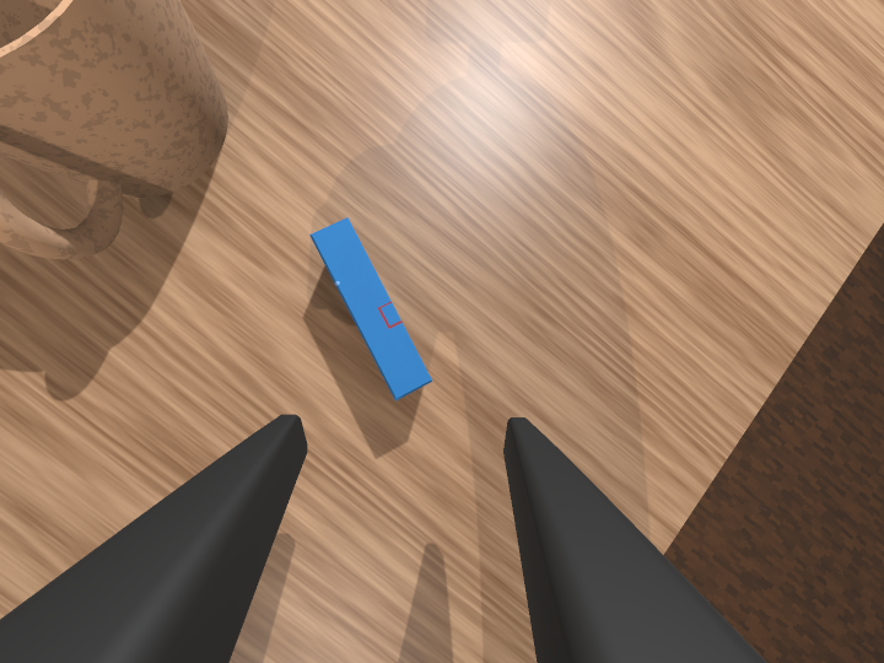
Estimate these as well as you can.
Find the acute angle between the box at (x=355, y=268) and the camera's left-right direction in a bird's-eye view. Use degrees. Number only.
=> 62
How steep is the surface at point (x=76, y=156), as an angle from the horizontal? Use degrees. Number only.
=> 85
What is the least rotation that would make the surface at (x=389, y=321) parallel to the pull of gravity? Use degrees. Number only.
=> 89
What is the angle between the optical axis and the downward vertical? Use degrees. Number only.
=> 7
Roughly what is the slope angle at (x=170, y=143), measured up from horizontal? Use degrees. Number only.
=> 83
